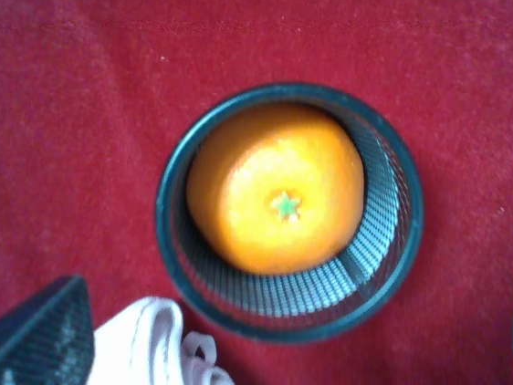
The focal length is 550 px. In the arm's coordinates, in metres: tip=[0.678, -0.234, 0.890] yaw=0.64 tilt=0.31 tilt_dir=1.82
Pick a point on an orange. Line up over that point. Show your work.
Orange: at (276, 182)
Where the gripper would land: (269, 224)
Offset right in the picture ≈ 0.003 m
Offset up in the picture ≈ 0.015 m
Picture right, in the arm's axes = (cos(yaw), sin(yaw)) = (cos(0.64), sin(0.64)) = (0.802, 0.597)
Picture up, in the arm's axes = (-sin(yaw), cos(yaw)) = (-0.597, 0.802)
Move = offset right * picture right + offset up * picture up = 0.003 * (0.802, 0.597) + 0.015 * (-0.597, 0.802) = (-0.007, 0.014) m
New position = tip + move = (0.678, -0.234) + (-0.007, 0.014) = (0.671, -0.220) m
Distance to move = sqrt((-0.007)^2 + 0.014^2) = 0.016 m
Lined up before the move (within 0.02 m)? 0.016 < 0.02, so yes
